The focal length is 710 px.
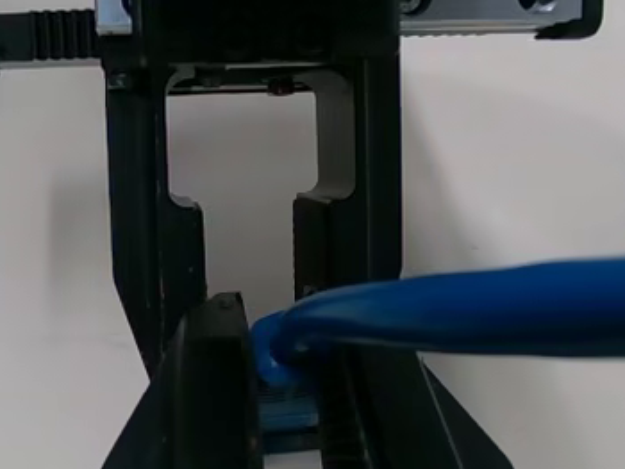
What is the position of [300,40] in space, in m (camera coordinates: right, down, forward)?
(-0.002, -0.030, 0.109)

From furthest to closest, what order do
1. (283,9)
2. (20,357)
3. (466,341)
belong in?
1. (20,357)
2. (283,9)
3. (466,341)

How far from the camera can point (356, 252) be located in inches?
4.75

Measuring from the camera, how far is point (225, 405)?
0.225ft

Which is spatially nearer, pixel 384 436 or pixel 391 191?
pixel 384 436

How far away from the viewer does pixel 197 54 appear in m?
0.108

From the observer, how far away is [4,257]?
181mm

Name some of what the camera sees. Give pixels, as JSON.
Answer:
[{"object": "blue cable", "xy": [534, 307]}]

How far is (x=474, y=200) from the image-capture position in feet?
0.701

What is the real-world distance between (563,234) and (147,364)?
0.139 metres

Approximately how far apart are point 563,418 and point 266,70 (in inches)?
4.49

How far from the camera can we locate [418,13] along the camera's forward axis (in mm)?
120

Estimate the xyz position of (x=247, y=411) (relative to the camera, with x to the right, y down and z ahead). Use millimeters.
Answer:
(-6, 17, 68)

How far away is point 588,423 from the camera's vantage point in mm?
177

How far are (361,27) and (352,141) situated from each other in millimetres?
18

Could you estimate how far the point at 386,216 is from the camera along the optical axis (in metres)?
0.120
